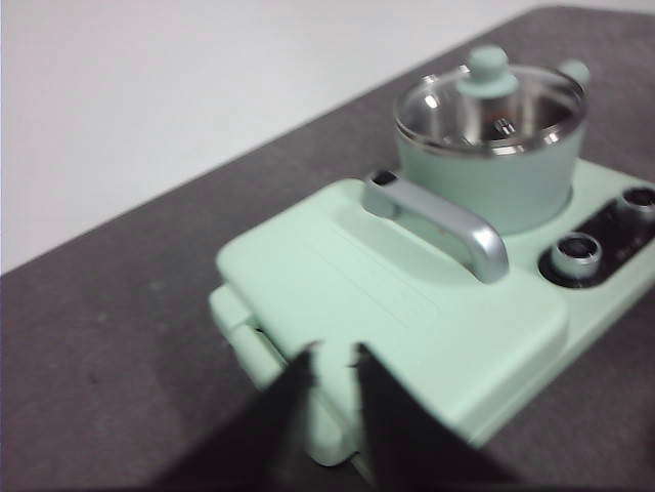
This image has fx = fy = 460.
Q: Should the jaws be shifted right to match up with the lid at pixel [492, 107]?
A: Yep.
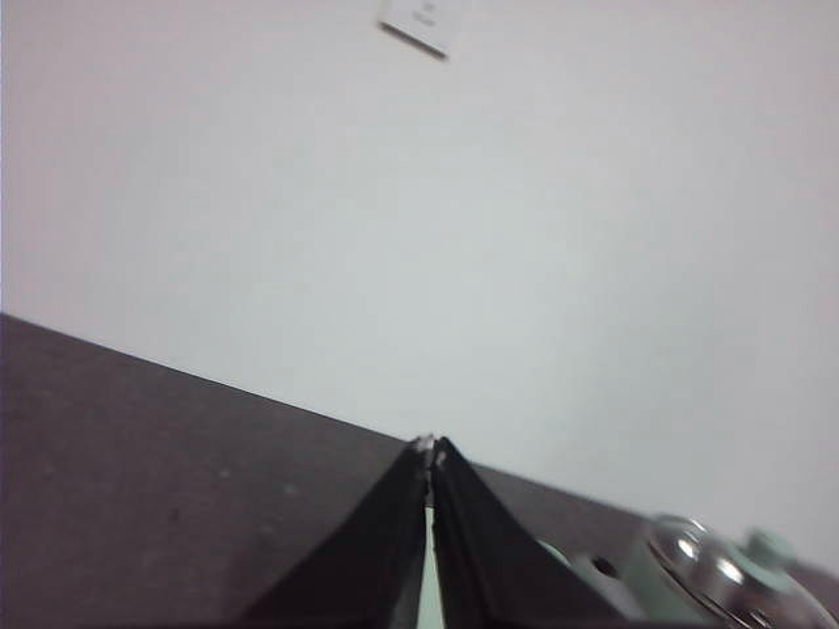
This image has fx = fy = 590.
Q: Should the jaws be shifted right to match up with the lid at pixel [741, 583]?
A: Yep.
